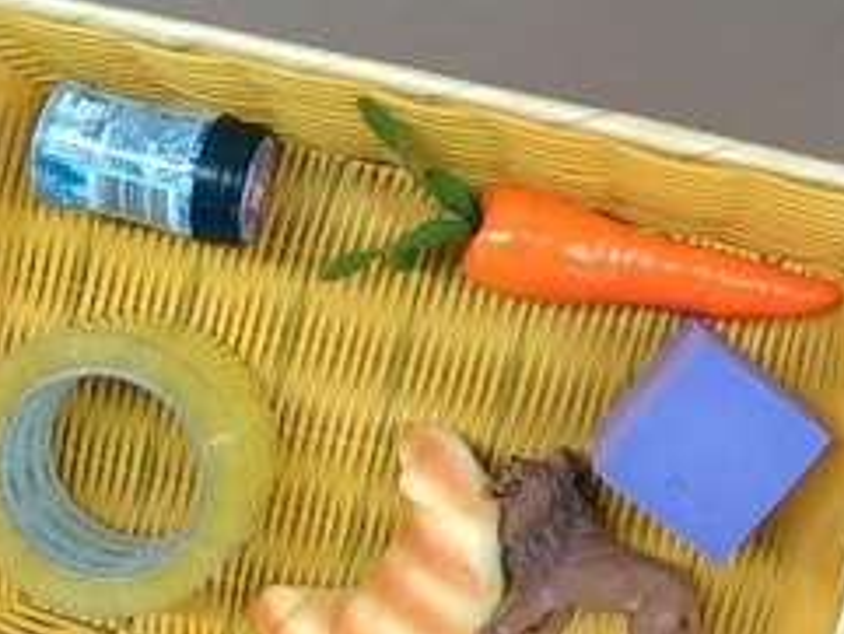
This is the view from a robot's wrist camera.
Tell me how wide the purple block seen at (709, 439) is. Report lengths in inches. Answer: I'd say 2.7 in.
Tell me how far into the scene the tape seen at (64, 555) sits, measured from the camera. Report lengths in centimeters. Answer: The depth is 52.3 cm.
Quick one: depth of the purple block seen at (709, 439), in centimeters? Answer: I'd say 48.8 cm.
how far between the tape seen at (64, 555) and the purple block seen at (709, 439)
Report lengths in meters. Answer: My estimate is 0.253 m.
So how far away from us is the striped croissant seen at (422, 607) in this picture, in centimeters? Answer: Its depth is about 52.4 cm.
